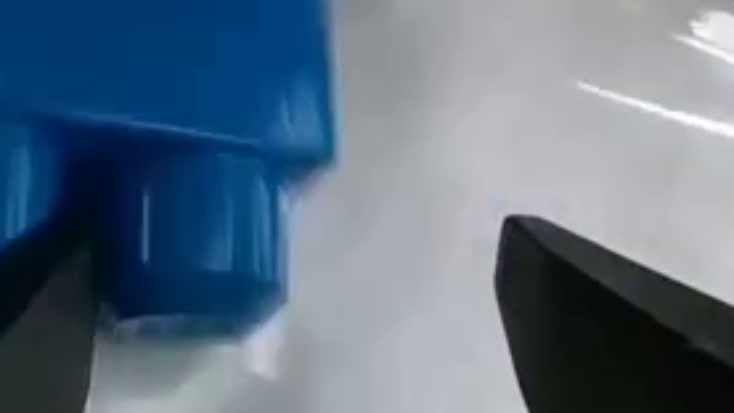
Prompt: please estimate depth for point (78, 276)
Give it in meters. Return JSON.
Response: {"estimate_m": 0.09}

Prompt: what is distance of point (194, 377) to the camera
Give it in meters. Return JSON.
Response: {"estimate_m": 0.12}

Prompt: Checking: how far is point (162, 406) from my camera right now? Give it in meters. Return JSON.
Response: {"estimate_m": 0.12}

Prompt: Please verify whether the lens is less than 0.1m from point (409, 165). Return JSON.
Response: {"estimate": false}

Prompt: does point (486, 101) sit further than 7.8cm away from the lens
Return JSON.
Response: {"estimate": true}

